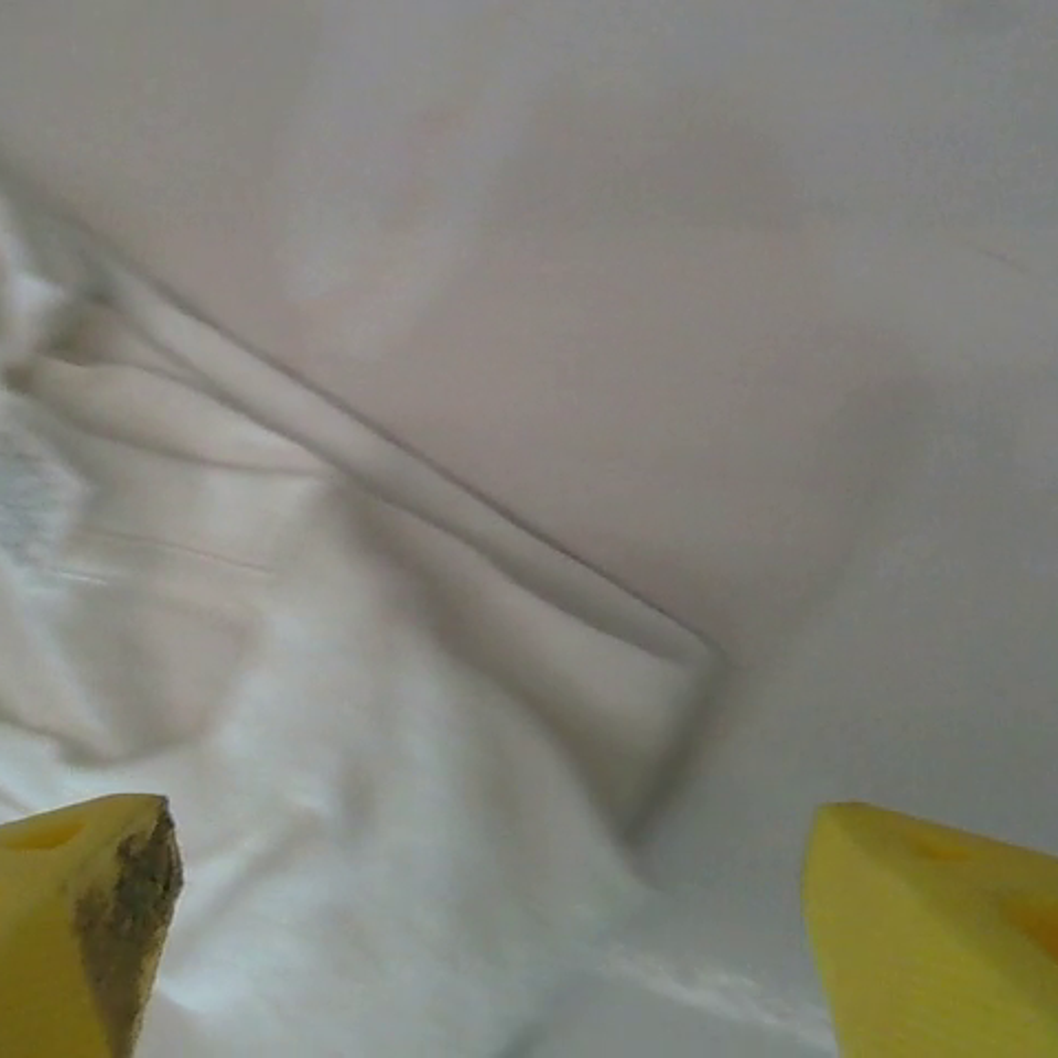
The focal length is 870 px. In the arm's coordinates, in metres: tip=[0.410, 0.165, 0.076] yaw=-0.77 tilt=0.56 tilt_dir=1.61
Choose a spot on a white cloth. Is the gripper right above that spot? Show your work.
White cloth: at (73, 578)
Spot straight below the gripper: (636, 695)
Offset right in the image ~ -0.123 m
Offset up in the image ~ 0.013 m
Image right, in the arm's axes = (cos(yaw), sin(yaw)) = (cos(-0.77), sin(-0.77)) = (0.718, -0.696)
Image up, in the arm's axes = (-sin(yaw), cos(yaw)) = (0.696, 0.718)
Move = offset right * image right + offset up * image up = -0.123 * (0.718, -0.696) + 0.013 * (0.696, 0.718) = (-0.079, 0.095) m
Target = tip + move = (0.410, 0.165) + (-0.079, 0.095) = (0.331, 0.260) m
Distance to move = sqrt((-0.079)**2 + 0.095**2) = 0.124 m
Lined up (within 0.02 m)? 0.124 >= 0.02, so no
